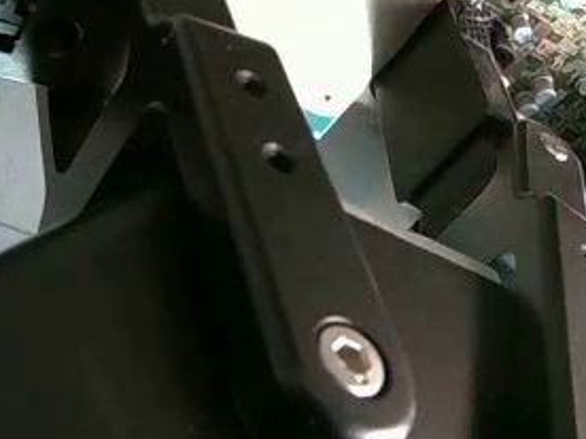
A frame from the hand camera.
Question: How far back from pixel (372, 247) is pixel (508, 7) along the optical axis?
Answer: Depth difference is 19.9 centimeters.

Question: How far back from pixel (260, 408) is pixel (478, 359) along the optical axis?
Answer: Depth difference is 2.3 centimeters.

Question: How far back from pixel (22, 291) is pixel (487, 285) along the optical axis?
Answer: Depth difference is 3.5 centimeters.

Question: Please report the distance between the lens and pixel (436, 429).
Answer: 8.2 centimeters.

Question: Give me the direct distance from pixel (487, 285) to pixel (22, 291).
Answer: About 5.8 centimeters.

